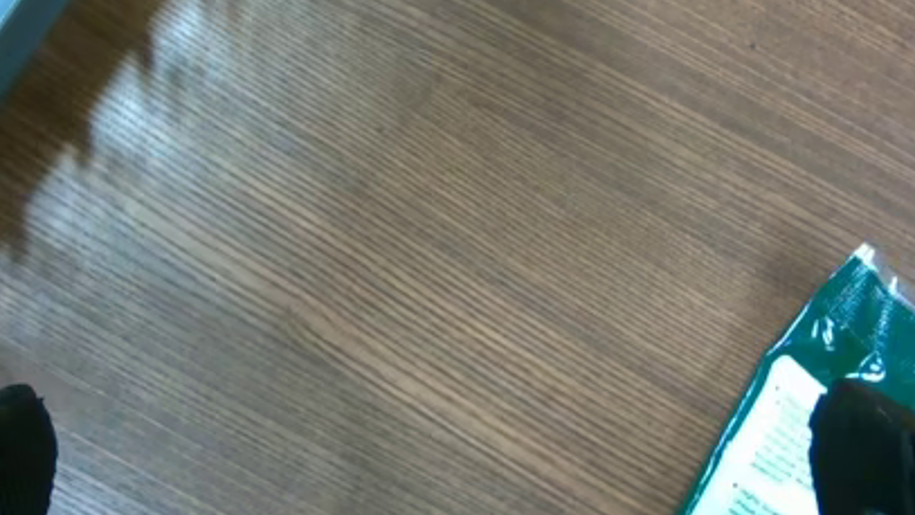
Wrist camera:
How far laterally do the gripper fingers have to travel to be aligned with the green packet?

For the green packet: 15.0 cm right.

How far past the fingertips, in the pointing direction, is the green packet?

12.7 cm forward.

